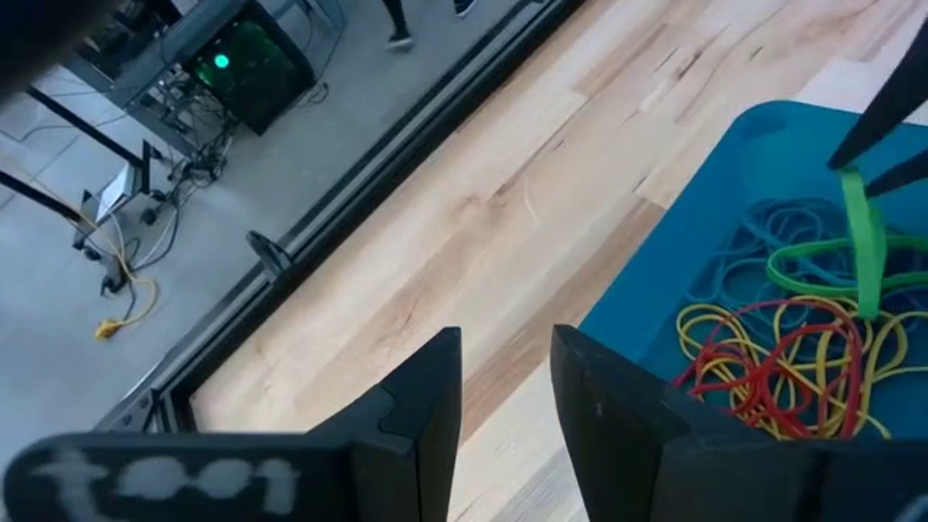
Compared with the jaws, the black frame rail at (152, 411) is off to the left.
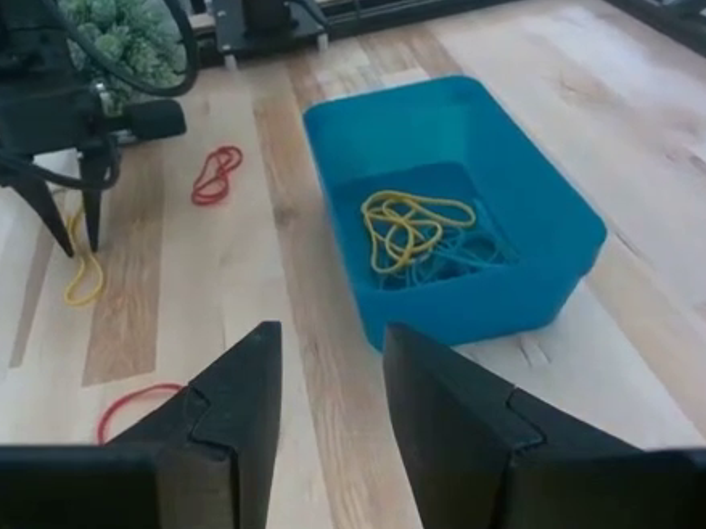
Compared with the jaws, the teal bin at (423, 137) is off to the right.
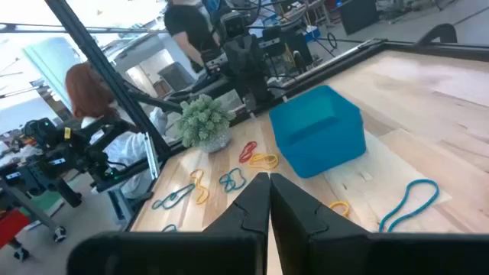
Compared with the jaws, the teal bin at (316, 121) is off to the right.
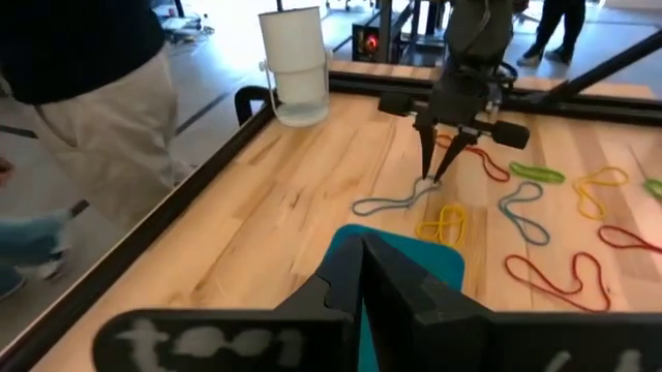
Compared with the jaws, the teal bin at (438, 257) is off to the right.
